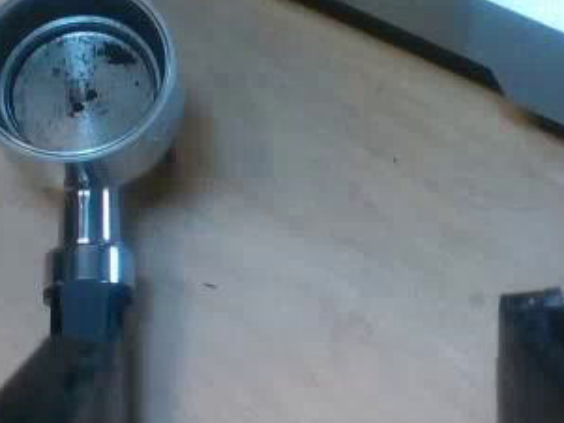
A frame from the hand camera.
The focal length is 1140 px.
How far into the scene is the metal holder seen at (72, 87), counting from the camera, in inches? I'd estimate 13.6 in.
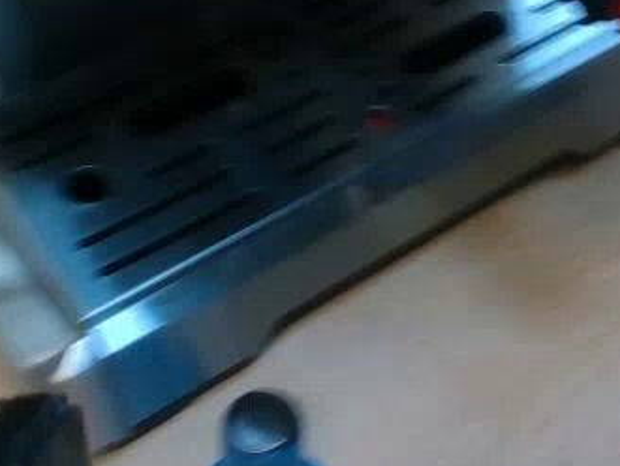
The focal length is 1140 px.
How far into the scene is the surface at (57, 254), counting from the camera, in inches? I'd estimate 15.9 in.
